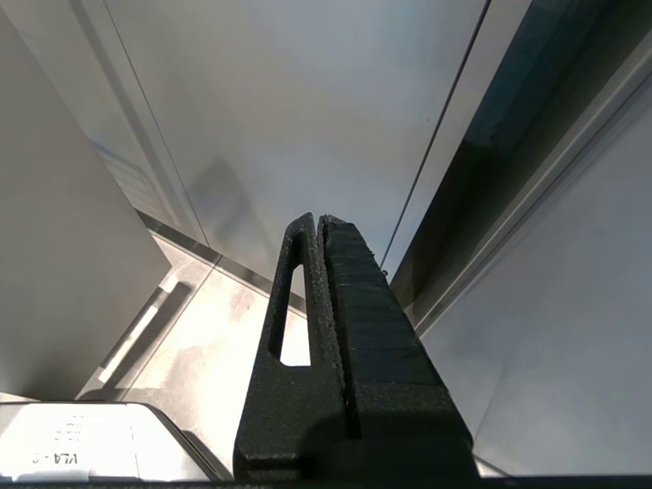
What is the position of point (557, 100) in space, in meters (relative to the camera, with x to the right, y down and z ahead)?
(0.156, -0.098, 0.312)

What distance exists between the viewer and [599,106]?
264mm

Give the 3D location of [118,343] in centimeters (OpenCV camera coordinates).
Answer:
(-41.7, 19.9, 84.0)

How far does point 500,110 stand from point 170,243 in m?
0.778

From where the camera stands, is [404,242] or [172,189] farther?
[172,189]

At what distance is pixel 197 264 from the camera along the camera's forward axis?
922mm

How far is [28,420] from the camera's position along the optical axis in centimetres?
54.5

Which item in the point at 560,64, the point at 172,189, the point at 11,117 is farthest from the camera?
the point at 172,189

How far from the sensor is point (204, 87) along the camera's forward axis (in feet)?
1.365

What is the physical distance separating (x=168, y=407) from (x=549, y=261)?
0.714 meters

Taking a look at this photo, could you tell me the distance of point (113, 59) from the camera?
444mm

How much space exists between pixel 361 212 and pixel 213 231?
352 millimetres

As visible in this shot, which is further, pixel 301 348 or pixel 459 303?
pixel 301 348

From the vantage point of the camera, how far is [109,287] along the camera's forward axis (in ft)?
2.328

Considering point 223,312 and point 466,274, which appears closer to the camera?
point 466,274

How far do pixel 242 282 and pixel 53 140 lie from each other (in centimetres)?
51.4

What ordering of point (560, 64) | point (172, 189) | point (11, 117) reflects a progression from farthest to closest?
point (172, 189) → point (11, 117) → point (560, 64)

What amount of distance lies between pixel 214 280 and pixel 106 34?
575mm

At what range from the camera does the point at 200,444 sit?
2.571 feet

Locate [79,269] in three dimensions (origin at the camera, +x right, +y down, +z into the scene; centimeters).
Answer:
(-36.0, 3.7, 60.8)

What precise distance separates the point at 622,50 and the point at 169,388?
0.825m

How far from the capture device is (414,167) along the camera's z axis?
1.262 ft

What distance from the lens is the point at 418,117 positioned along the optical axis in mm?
337
